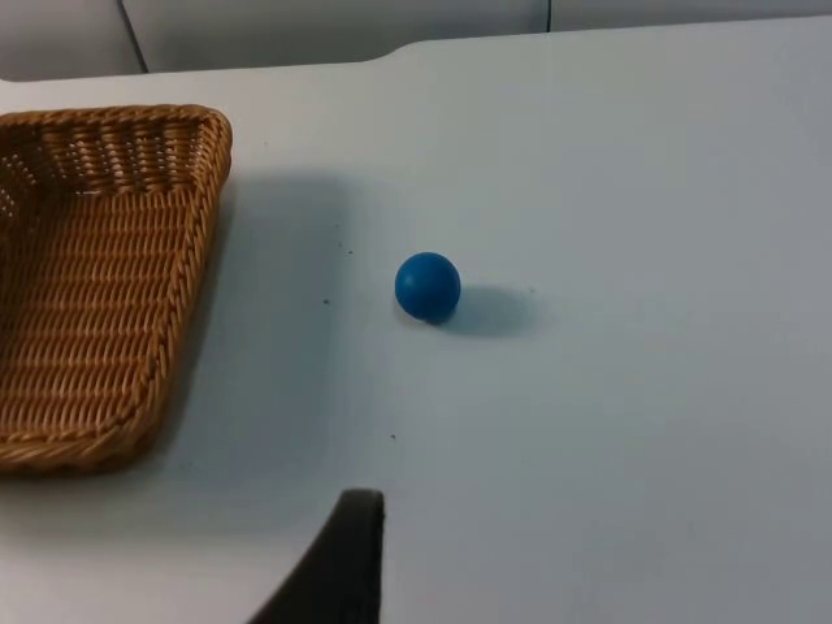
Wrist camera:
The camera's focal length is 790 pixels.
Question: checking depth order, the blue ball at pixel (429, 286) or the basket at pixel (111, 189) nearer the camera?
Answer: the blue ball

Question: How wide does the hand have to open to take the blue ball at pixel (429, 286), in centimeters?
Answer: 3.9 cm

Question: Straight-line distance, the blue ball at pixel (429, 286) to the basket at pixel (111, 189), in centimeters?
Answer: 27.3 cm

